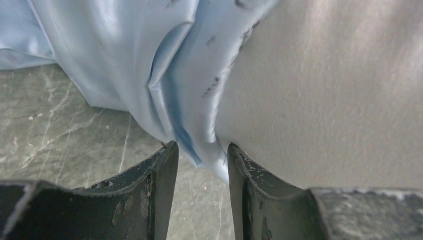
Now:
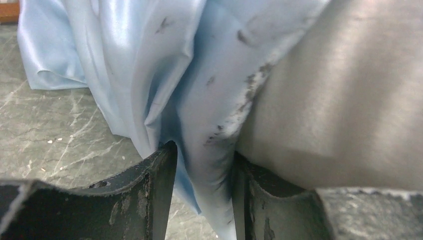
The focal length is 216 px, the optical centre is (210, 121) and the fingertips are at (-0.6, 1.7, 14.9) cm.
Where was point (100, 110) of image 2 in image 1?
[74, 84]
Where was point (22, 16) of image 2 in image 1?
out of view
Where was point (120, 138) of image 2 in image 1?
[100, 109]
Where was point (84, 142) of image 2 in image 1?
[65, 116]
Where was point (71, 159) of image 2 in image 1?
[56, 133]
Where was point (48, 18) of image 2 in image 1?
out of view
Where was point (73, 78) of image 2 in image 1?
[38, 55]
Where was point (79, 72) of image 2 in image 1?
[43, 48]
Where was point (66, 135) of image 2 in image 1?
[45, 110]
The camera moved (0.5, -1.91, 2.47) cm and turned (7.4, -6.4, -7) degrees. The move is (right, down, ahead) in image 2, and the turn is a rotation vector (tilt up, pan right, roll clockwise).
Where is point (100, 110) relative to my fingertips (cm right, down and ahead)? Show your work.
In image 1: (74, 84)
Lens distortion: small
Without the rotation = (74, 84) rotated by (-7.4, 6.4, 7) degrees = (111, 100)
Disparity in x = 111 - 100 = 11 px
Pixels from centre = 111 - 210 = -99 px
Depth = (focal length · move right - pixels from centre · move ahead) / disparity = (216 · 0.5 - (-99) · 2.47) / 11 = (108 - (-244.53)) / 11 = 352.53 / 11 = 32.0 cm
Right of the camera ≈ -16.4 cm
Down from the camera ≈ -1.6 cm
Offset = (right, down, depth) - fingertips = (-16.4, -1.6, 32.0) - (-0.6, 1.7, 14.9) = (-15.8, -3.3, 17.1) cm
Is that point where the fingertips would close? no
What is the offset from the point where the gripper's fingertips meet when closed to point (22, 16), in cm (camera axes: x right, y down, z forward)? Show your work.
In image 1: out of view, so can't triangulate
Depth by eye ≈ 24.5 cm
Right of the camera ≈ -21.7 cm
Down from the camera ≈ -12.0 cm
Offset = (right, down, depth) - fingertips = (-21.7, -12.0, 24.5) - (-0.6, 1.7, 14.9) = (-21.1, -13.7, 9.6) cm
Is that point where the fingertips would close? no
